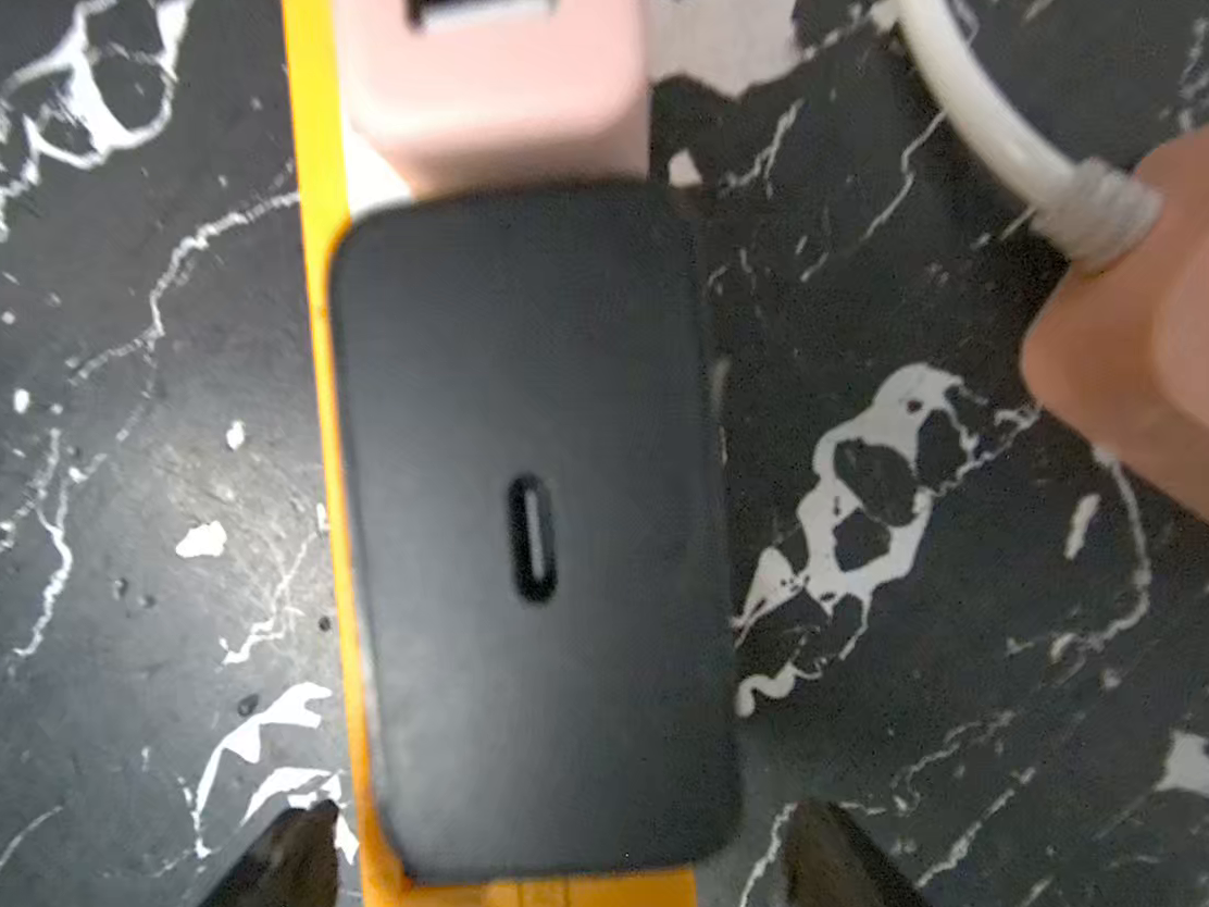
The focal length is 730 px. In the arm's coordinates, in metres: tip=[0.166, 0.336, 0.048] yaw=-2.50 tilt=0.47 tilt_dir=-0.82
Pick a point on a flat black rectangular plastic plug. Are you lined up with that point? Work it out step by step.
Flat black rectangular plastic plug: pixel (531, 533)
Going straight down, the gripper lands at: (581, 722)
Gap right in the picture: about 0.000 m
Gap up in the picture: about 0.044 m
Picture right, in the arm's axes = (cos(yaw), sin(yaw)) = (cos(-2.50), sin(-2.50)) = (-0.801, -0.598)
Picture up, in the arm's axes = (-sin(yaw), cos(yaw)) = (0.598, -0.801)
Move = gap right * picture right + gap up * picture up = 0.000 * (-0.801, -0.598) + 0.044 * (0.598, -0.801) = (0.026, -0.035) m
Goal = tip + move = (0.166, 0.336) + (0.026, -0.035) = (0.192, 0.301) m
Distance to move = sqrt(0.026^2 + (-0.035)^2) = 0.044 m
Lined up (within 0.02 m)? 0.044 >= 0.02, so no
